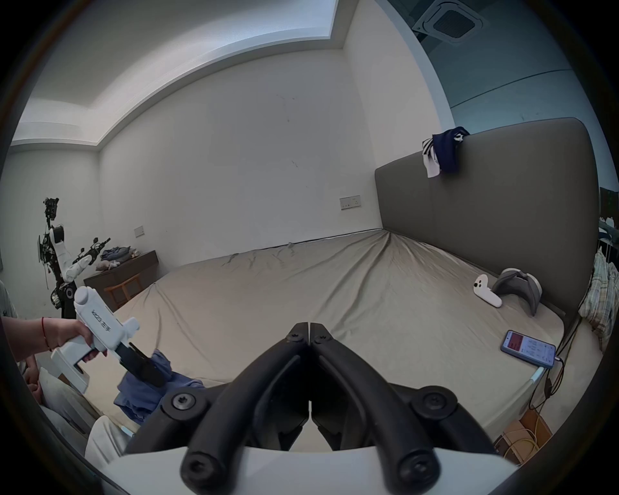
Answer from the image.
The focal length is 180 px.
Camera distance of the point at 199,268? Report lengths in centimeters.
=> Depth: 130.5 cm.
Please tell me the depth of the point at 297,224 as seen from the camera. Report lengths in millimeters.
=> 1503 mm or so.
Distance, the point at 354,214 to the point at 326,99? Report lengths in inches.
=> They're about 41.7 in apart.
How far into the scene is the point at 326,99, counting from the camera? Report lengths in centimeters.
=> The depth is 122.8 cm.
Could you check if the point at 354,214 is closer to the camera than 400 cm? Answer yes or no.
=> yes
